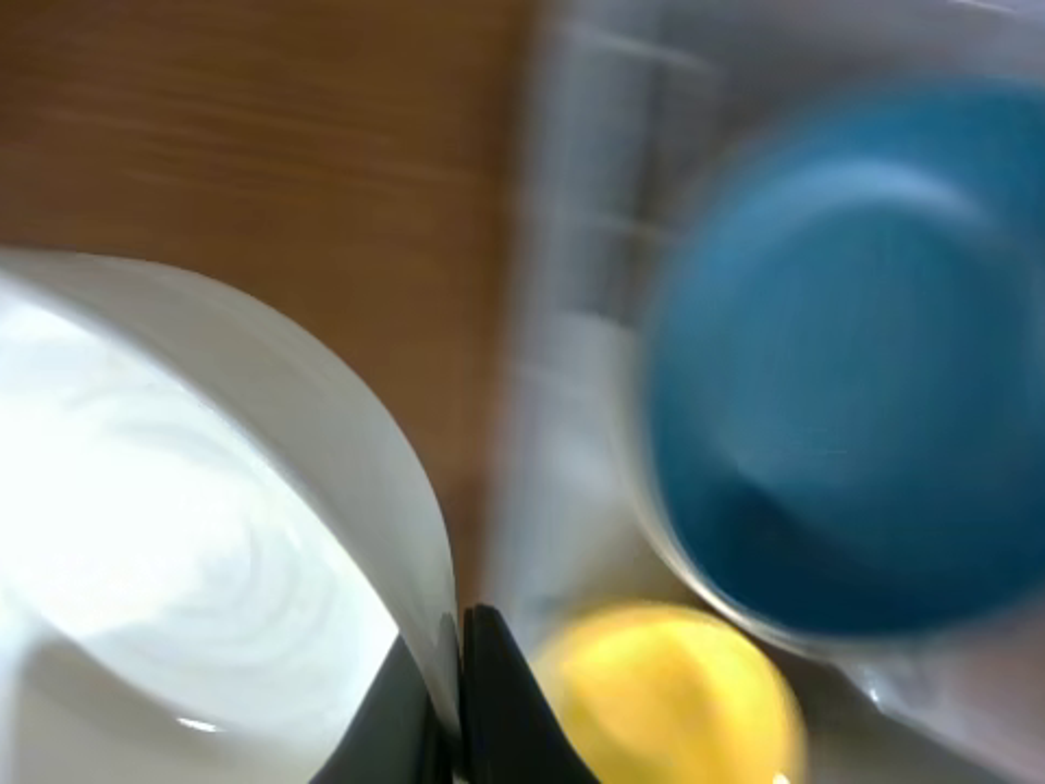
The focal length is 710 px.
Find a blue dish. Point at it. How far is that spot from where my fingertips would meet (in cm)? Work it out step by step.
Where the fingertips would meet: pixel (455, 644), depth ≈ 9.5 cm
Blue dish: pixel (902, 334), depth ≈ 29.5 cm
Ahead = object depth − fingertip depth = 29.5 − 9.5 = 20.0 cm
Right of the fingertips ≈ 18.6 cm
Down from the fingertips ≈ -5.9 cm
Straight-line distance = √(ahead² + right² + down²) = √(20.0² + 18.6² + (-5.9)²) = 27.9 cm
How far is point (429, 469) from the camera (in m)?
0.307
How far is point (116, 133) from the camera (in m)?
0.278
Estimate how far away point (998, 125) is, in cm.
24.0
